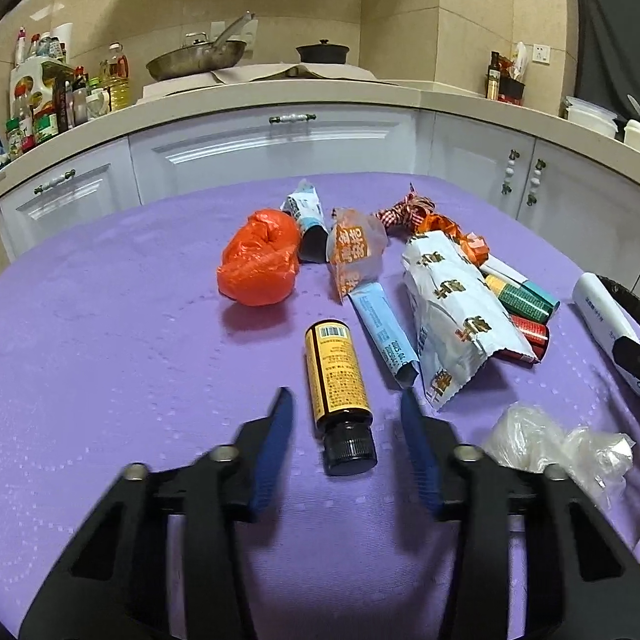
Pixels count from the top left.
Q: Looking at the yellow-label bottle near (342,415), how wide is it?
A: 0.022 m
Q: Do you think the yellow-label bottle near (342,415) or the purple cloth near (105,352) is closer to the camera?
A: The yellow-label bottle, by the look of it.
